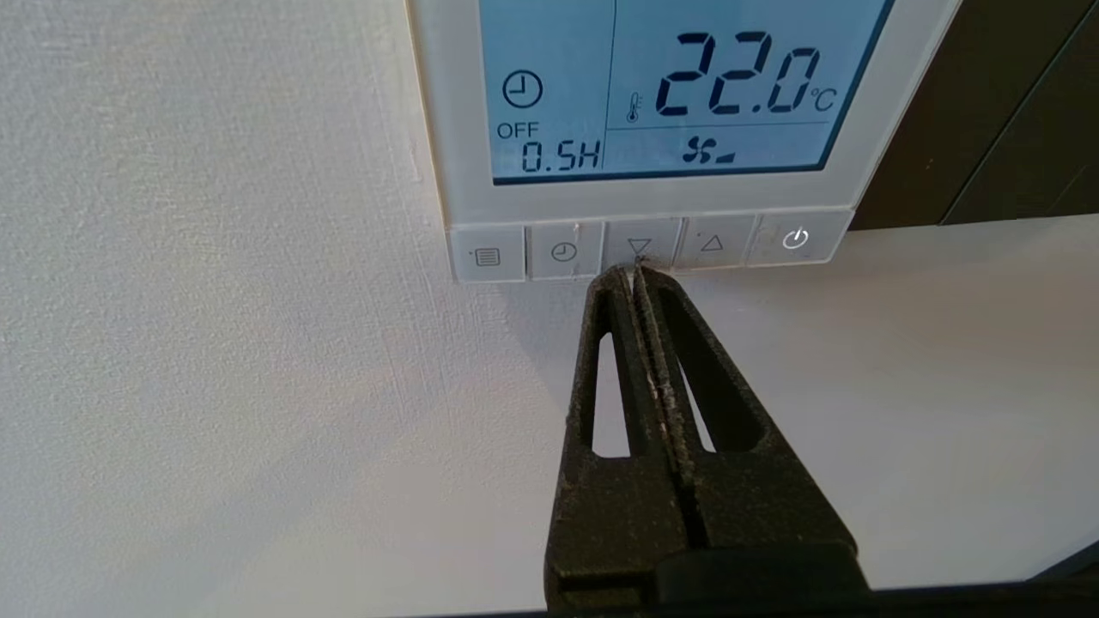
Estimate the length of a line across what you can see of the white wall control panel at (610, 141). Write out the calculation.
True span ≈ 8.1 cm
Endpoints: (431, 141), (889, 141)
Span in pixels = 889 − 431 = 458 px
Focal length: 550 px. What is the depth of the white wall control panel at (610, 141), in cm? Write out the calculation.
Distance = focal length × true span ÷ span in pixels = 550 × 8.1 ÷ 458 = 9.7 cm
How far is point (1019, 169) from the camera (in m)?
0.118
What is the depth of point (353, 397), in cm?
16.6
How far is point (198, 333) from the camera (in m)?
0.140
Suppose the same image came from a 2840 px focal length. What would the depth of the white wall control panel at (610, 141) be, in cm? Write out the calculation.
Distance = focal length × true span ÷ span in pixels = 2840 × 8.1 ÷ 458 = 50.2 cm
